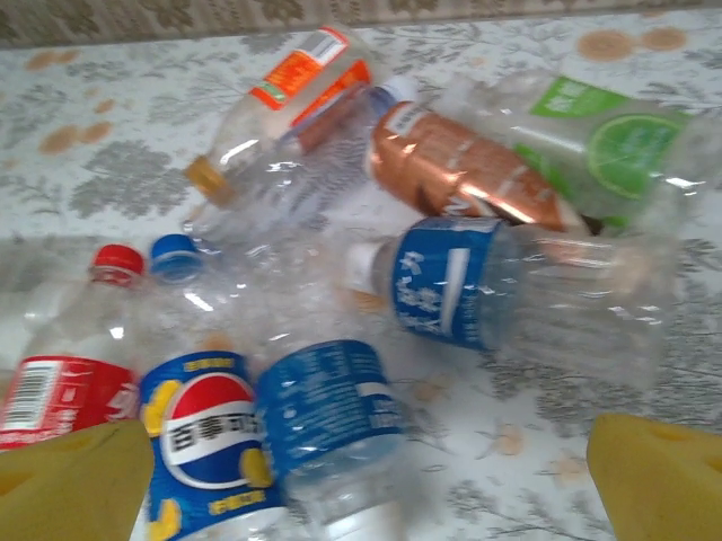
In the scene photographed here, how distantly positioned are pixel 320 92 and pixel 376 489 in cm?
25.0

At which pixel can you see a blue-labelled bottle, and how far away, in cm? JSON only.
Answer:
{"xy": [327, 416], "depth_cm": 17.6}

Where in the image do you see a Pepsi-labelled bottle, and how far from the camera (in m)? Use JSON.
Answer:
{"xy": [210, 445], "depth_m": 0.186}

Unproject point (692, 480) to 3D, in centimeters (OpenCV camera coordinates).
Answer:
(4.9, 3.2, 6.6)

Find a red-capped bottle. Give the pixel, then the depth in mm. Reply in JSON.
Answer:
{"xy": [68, 361], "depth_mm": 222}

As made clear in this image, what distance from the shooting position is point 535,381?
0.745ft

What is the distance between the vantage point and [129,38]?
21.58 inches

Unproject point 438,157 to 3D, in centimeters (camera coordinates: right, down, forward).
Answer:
(4.0, -6.2, 24.0)

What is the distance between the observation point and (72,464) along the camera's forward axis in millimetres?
71

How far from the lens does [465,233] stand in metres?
0.206

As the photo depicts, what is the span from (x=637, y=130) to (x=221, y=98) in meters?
0.343

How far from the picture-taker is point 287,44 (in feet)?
1.419

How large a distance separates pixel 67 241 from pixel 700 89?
487 millimetres

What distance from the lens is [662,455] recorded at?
0.072 metres

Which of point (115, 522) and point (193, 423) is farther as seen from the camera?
point (193, 423)

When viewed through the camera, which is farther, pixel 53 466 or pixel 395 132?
pixel 395 132

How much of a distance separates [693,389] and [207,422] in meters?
0.228

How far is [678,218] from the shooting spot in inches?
9.49

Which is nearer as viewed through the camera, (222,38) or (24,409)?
(24,409)

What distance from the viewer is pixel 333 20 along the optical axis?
0.461 metres
